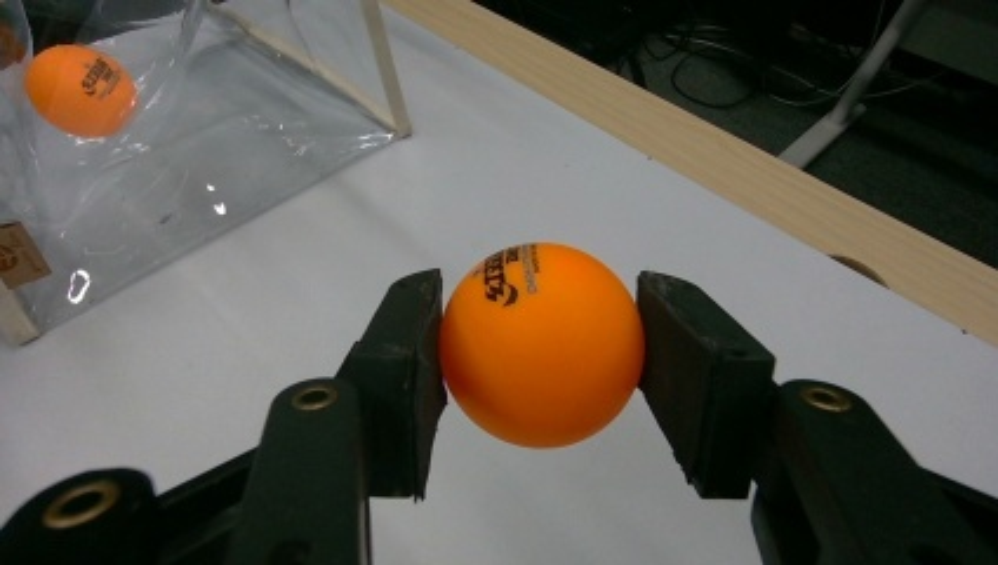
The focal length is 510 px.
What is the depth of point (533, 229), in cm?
31.0
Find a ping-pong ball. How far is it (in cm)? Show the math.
Location: (78, 83)
Edges: (61, 129), (99, 53)
Span in the image = sqrt((99 - 61)**2 + (129 - 53)**2) = 85 px
True span ~ 3.8 cm
Distance = focal length * true span / span in the image = 510 * 3.8 / 85 = 22.8 cm
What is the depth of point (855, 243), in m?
0.337
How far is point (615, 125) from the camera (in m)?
0.409
